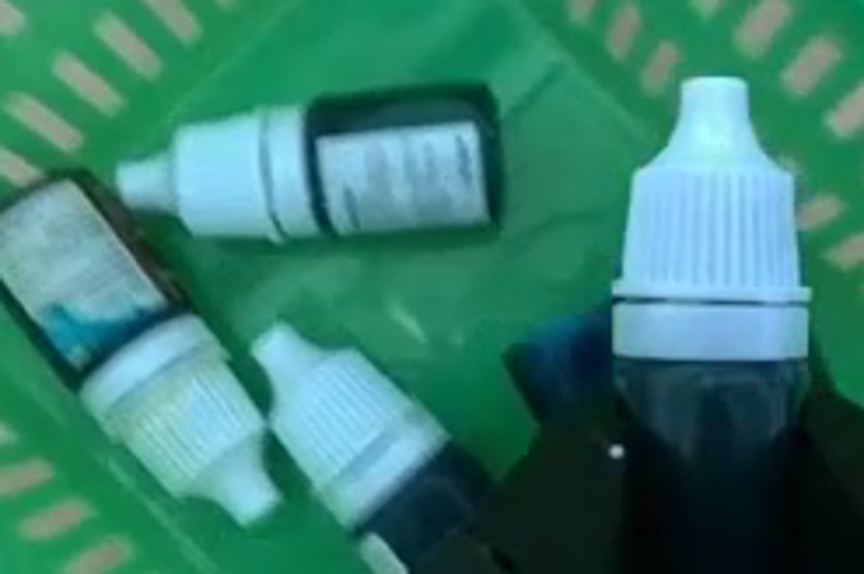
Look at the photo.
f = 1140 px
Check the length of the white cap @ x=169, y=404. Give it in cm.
around 2.6 cm
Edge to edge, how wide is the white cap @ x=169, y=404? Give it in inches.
around 0.6 in
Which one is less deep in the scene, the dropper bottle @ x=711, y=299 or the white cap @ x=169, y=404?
the dropper bottle
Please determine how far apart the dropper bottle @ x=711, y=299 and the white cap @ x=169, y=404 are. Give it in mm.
around 75 mm
